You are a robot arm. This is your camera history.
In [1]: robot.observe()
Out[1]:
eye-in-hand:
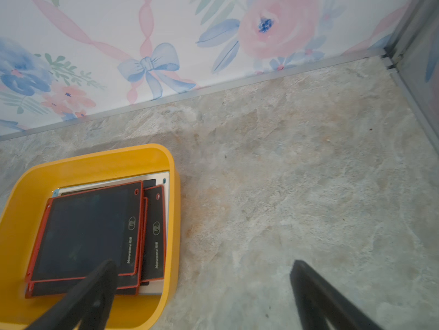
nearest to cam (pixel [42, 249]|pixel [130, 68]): pixel [42, 249]
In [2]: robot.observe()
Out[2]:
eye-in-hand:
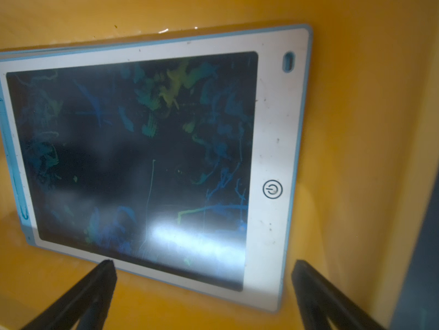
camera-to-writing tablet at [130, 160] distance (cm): 12.5
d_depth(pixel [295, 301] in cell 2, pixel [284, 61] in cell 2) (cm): 3.5
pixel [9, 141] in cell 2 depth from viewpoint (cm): 14.6
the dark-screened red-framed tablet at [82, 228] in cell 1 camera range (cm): 32.5
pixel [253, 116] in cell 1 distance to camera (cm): 38.4
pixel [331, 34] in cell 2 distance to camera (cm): 9.8
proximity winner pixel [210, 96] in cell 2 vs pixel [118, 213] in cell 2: pixel [210, 96] in cell 2
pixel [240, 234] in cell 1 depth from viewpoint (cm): 29.6
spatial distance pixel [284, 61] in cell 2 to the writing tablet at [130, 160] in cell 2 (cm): 10.8
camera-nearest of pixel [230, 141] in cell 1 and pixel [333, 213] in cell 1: pixel [333, 213] in cell 1
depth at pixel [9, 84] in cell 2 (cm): 13.2
